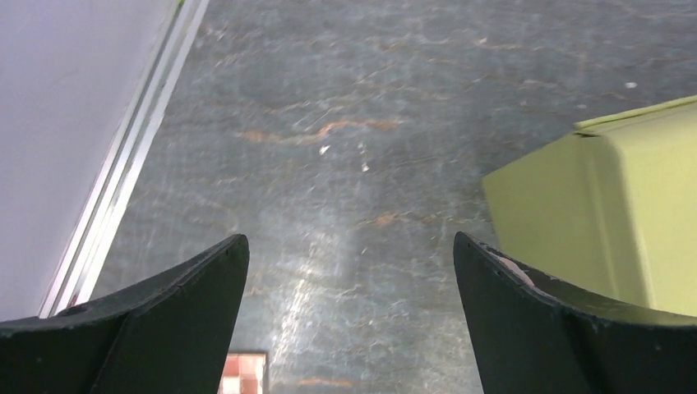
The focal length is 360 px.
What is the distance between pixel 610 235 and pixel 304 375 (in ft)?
0.981

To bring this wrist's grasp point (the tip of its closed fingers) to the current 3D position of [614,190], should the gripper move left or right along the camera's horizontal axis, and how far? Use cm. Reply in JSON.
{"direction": "right", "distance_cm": 12.7}

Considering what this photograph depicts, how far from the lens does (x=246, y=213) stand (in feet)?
1.228

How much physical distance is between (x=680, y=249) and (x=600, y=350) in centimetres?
14.7

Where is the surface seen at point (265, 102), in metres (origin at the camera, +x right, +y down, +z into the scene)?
(-0.096, -0.104, 0.384)

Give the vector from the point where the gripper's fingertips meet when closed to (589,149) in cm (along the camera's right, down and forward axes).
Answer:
(12.4, -4.4, 3.3)

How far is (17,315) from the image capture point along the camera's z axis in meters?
0.402

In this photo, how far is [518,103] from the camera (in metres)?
0.369

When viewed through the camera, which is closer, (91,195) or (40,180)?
(40,180)

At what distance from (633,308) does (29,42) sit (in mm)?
454

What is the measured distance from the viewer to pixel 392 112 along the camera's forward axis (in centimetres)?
37.5

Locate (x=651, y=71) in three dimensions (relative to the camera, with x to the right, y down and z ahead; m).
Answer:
(0.308, -0.132, 0.365)

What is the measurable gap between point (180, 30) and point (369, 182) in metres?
0.295

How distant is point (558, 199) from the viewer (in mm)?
223

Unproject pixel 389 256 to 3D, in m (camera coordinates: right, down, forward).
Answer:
(0.036, 0.060, 0.362)

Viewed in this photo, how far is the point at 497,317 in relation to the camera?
104mm

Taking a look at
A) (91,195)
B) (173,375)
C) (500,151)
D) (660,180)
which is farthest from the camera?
(91,195)

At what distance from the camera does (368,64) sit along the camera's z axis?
15.03 inches

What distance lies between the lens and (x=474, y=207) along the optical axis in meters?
0.362

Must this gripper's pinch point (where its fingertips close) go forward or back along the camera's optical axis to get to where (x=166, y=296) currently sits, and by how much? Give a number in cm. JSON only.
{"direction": "back", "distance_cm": 6.6}

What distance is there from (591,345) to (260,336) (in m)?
0.348

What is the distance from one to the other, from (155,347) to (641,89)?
468mm

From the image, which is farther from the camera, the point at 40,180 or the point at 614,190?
the point at 40,180

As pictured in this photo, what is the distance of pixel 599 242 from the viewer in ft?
0.617

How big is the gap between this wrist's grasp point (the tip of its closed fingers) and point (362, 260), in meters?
0.219

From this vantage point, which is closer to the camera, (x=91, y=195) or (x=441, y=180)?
(x=441, y=180)

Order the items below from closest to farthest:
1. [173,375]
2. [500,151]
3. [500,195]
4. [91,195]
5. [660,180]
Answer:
[173,375], [660,180], [500,195], [500,151], [91,195]
